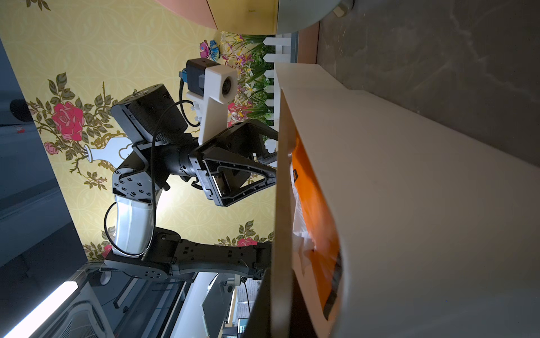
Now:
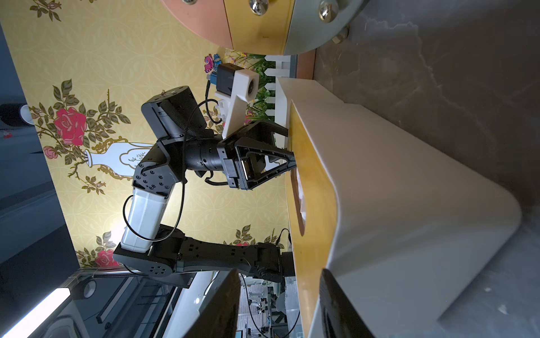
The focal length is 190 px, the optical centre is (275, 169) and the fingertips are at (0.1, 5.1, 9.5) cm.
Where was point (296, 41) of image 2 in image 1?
[289, 19]
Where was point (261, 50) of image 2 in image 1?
[253, 31]
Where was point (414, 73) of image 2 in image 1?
[442, 43]
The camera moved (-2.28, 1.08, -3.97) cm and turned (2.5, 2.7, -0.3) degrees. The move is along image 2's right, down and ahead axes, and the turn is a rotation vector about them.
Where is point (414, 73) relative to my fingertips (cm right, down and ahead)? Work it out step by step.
In image 1: (442, 43)
Lens distortion: small
Without the rotation = (442, 43) rotated by (-2.5, -2.7, 0.3) degrees = (423, 60)
Disparity in y = 60 − 73 = -13 px
Pixels from centre = 60 − 169 = -109 px
Depth = (focal length × move down − pixels from centre × move ahead) / disparity = (190 × 1.08 − (-109) × (-3.97)) / (-13) = (205.2 − 432.73) / (-13) = -227.53 / (-13) = 17.5 cm
Right of the camera ≈ 12.9 cm
Down from the camera ≈ -8.3 cm
From the fingertips = (right, down, depth) − fingertips = (12.9, -8.3, 17.5) − (0.1, 5.1, 9.5) = (12.8, -13.4, 8.0) cm
Between the fingers? no
